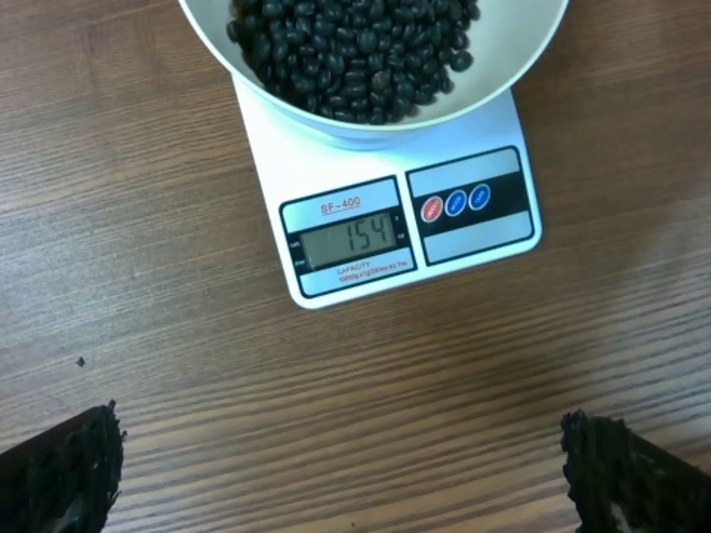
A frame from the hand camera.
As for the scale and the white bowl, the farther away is the scale.
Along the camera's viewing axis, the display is 27.0 centimetres out.
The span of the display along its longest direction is 5.0 centimetres.
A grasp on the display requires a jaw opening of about 2.1 centimetres.
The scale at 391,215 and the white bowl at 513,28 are 10.9 centimetres apart.
